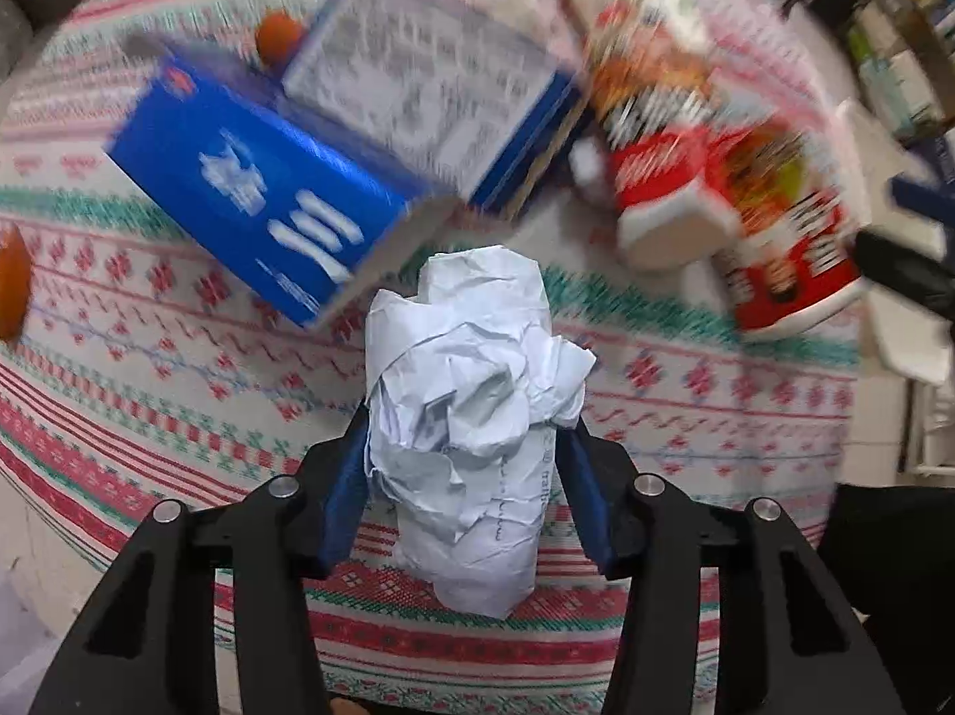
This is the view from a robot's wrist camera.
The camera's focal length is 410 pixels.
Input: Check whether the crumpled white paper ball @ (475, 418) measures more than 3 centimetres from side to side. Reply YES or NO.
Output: YES
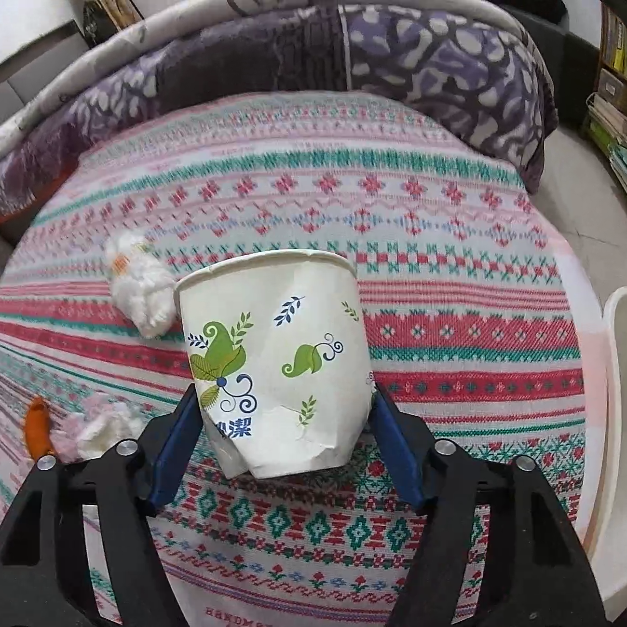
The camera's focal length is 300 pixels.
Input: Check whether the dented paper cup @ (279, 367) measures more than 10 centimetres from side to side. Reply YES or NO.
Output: NO
